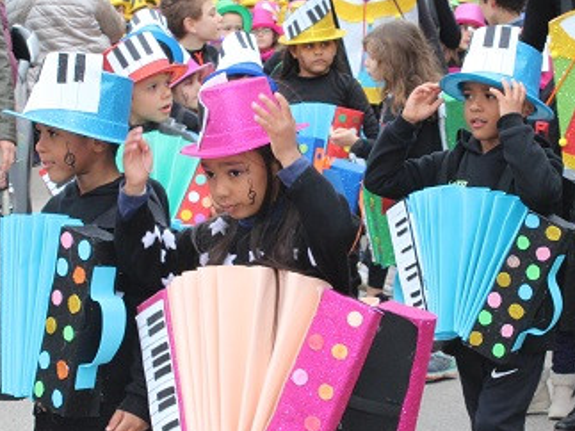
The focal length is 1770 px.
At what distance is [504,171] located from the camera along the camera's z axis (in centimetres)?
565

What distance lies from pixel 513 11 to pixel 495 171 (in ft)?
12.2

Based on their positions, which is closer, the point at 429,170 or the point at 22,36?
the point at 429,170

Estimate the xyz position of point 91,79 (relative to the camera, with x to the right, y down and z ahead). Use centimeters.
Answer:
(-52, -36, 475)

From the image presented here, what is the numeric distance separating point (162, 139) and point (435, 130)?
130cm

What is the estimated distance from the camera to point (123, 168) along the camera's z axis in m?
4.48

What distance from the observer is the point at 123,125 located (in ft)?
15.8

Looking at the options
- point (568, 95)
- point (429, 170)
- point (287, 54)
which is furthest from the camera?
point (287, 54)

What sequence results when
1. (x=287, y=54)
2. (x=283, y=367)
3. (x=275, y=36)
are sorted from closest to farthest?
(x=283, y=367), (x=287, y=54), (x=275, y=36)

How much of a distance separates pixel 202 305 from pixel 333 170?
3684 mm

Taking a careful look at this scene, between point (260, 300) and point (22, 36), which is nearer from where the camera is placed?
point (260, 300)

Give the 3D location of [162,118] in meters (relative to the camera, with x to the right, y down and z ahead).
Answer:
(-0.43, -0.33, 6.08)

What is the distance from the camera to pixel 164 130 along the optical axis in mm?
7126

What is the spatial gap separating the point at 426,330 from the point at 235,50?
2.74m

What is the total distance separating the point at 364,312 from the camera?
4.18 m

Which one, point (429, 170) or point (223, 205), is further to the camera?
point (429, 170)

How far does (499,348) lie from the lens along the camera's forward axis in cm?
540

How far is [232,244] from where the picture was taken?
178 inches

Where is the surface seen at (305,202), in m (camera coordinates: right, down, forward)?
(0.04, -0.03, 4.39)

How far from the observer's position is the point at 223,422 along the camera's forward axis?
4210 mm

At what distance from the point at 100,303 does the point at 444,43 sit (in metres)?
5.30

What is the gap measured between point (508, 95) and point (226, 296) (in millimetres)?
1625

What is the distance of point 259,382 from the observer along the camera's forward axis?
4.20 m
